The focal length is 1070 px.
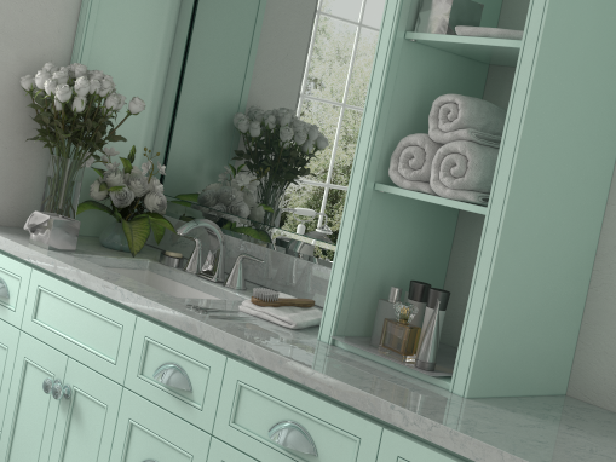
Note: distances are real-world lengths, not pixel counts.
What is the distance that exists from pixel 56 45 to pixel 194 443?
1.74 meters

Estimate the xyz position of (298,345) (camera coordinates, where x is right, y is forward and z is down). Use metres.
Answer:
(-0.03, 2.84, 0.30)

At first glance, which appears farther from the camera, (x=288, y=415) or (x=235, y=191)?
(x=235, y=191)

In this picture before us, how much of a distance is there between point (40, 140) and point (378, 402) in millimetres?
1884

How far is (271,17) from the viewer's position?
3.84 m

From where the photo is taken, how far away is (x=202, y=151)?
4.05m

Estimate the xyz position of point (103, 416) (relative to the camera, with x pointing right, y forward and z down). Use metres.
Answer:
(-0.61, 3.17, 0.55)

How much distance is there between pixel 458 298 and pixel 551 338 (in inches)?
16.2

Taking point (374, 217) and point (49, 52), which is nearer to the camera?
point (374, 217)

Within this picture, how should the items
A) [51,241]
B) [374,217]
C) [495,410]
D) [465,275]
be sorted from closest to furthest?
1. [495,410]
2. [374,217]
3. [465,275]
4. [51,241]

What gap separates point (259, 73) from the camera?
3.86m

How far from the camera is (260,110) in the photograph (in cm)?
384

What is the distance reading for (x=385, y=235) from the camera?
9.88ft

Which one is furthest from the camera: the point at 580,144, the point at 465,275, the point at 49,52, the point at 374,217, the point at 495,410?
the point at 49,52

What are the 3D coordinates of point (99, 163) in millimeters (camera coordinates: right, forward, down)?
(-801, 4074, -258)

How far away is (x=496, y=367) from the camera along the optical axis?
8.86ft

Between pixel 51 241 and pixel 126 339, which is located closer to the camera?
pixel 126 339

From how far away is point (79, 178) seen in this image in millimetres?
3755

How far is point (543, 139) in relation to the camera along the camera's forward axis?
8.70ft

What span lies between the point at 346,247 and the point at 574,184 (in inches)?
23.8

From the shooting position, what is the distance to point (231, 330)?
2.84 m

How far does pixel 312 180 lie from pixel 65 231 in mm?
856

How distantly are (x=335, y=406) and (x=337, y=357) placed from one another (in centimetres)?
27
